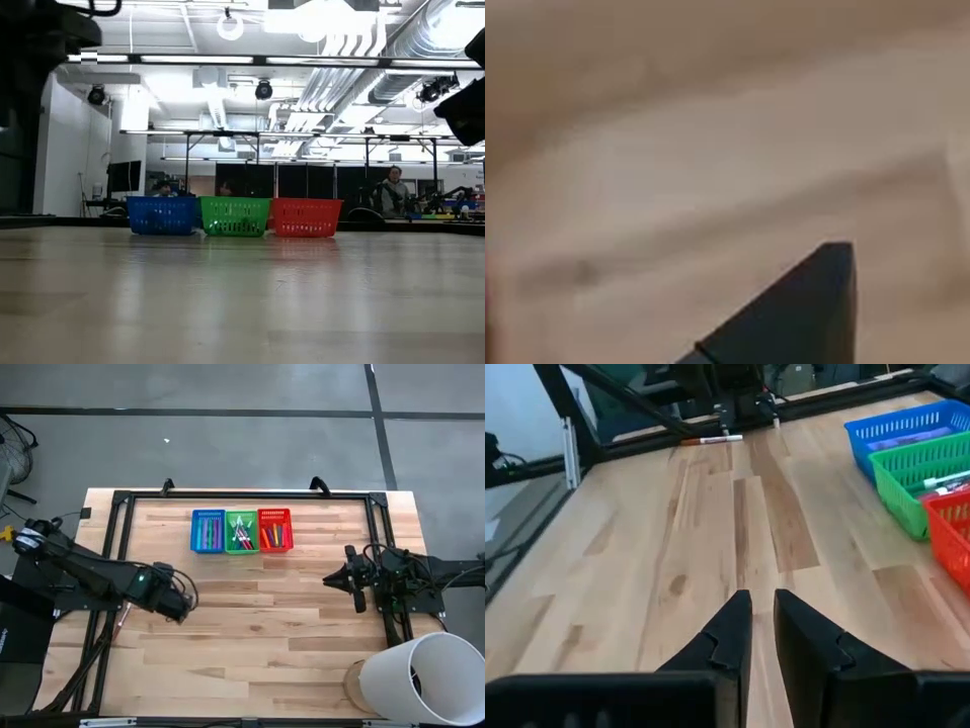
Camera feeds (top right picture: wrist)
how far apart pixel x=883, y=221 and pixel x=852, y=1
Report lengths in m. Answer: 0.062 metres
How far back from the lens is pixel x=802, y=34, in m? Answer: 0.224 metres
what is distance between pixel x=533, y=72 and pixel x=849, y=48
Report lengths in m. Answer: 0.089 metres
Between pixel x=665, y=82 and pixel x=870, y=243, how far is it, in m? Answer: 0.073 metres
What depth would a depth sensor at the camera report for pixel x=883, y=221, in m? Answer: 0.227 metres
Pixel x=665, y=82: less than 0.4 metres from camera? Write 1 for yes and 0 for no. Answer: 1
